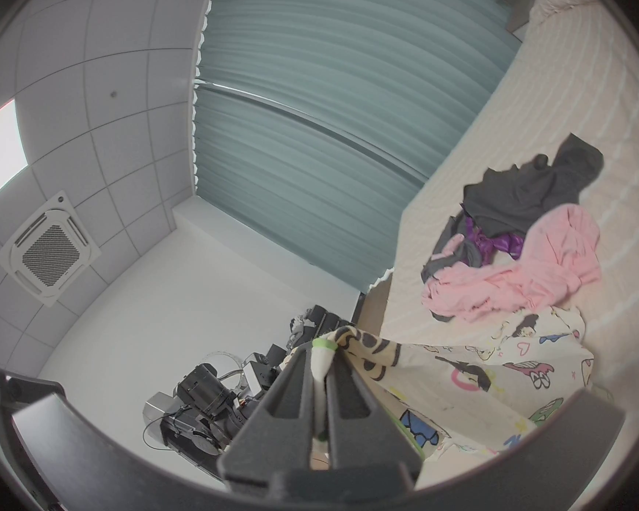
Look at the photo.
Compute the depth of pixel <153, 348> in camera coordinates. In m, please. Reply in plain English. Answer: Close to 1.54 meters.
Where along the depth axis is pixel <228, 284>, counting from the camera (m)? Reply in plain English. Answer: Close to 2.31 meters.
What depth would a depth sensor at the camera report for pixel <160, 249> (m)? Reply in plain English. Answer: Somewhere near 2.21 meters.
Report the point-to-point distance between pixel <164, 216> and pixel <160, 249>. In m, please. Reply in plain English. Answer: I get 0.47 meters.
